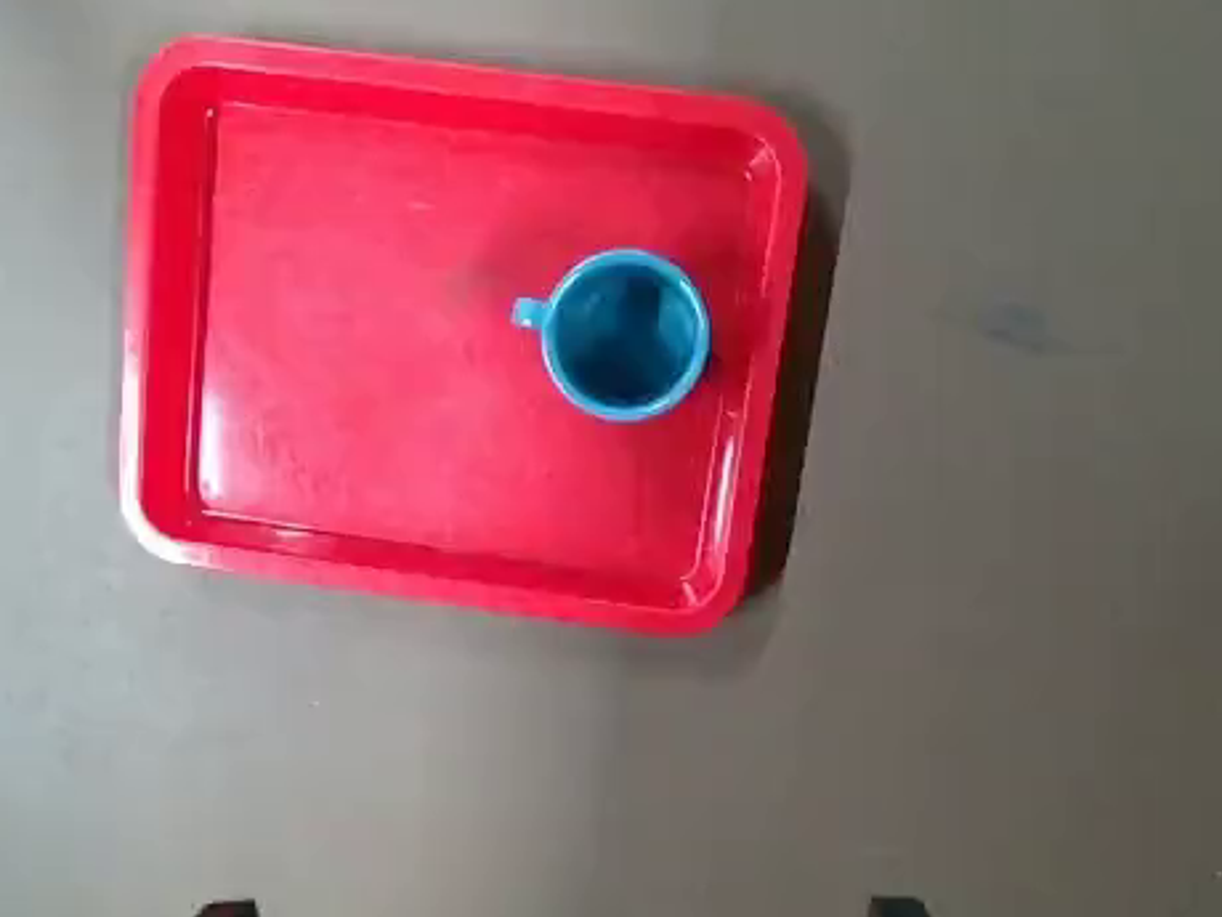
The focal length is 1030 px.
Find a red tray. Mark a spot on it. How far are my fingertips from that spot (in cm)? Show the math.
Where the fingertips would meet: at (574, 907), depth: about 15.6 cm
Red tray: at (346, 421), depth: about 55.5 cm
Ahead = object depth - fingertip depth = 55.5 - 15.6 = 39.9 cm
Right of the fingertips: about -14.5 cm
Down from the fingertips: about -12.2 cm
Straight-line distance = sqrt(ahead^2 + right^2 + down^2) = sqrt(39.9^2 + (-14.5)^2 + (-12.2)^2) = 44.2 cm
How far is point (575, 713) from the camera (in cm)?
57.7
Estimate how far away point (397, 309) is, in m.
0.542
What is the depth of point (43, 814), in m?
0.610
